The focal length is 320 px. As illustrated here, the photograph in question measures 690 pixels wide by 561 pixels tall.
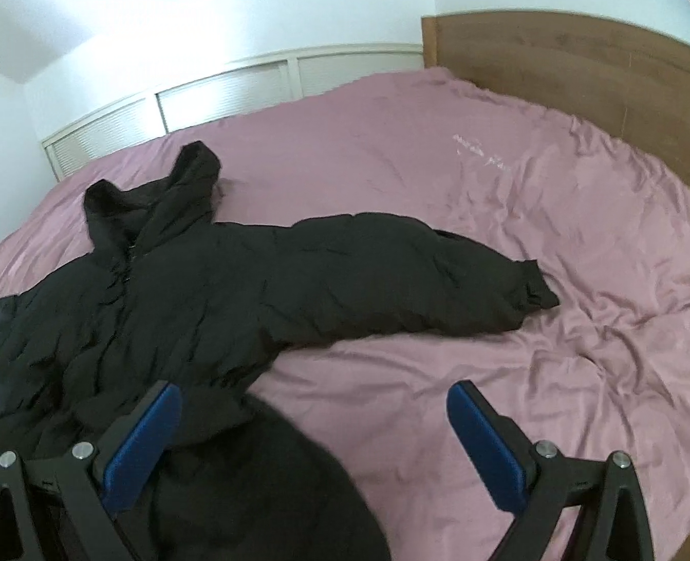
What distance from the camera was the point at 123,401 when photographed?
224mm

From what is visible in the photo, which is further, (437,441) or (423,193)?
(423,193)

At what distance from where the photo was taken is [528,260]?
40.7cm

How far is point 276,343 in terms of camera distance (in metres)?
0.300

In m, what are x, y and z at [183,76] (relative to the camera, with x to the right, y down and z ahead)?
(-0.783, -1.043, 1.192)

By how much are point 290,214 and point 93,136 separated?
1.609 meters

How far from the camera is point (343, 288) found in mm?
319

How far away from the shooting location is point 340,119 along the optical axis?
0.927 meters

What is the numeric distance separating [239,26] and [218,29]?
10.2 centimetres

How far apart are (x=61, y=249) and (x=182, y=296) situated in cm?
54.0

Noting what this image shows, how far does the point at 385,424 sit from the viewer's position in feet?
0.875

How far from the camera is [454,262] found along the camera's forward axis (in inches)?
12.83

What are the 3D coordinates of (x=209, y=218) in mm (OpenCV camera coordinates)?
(-246, -117, 535)

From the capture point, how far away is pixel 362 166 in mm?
667

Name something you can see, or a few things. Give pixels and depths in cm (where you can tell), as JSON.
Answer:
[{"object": "headboard", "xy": [602, 67]}, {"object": "coat", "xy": [166, 293], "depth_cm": 37.9}, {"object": "bed", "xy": [577, 252], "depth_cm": 37.5}]

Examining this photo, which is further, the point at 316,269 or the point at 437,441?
the point at 316,269

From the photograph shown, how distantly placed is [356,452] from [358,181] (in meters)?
0.507

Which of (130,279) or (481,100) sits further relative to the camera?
(481,100)
